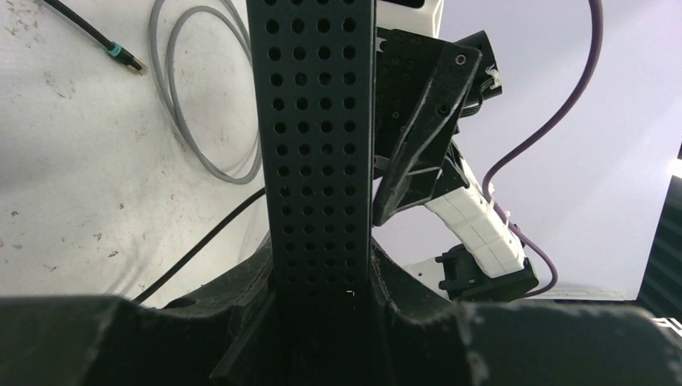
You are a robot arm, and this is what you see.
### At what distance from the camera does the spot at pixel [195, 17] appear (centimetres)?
45.8

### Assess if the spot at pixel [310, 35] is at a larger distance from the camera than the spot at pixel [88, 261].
nope

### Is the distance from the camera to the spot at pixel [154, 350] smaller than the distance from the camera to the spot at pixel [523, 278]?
yep

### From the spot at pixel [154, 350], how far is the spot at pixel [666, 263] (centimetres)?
336.3

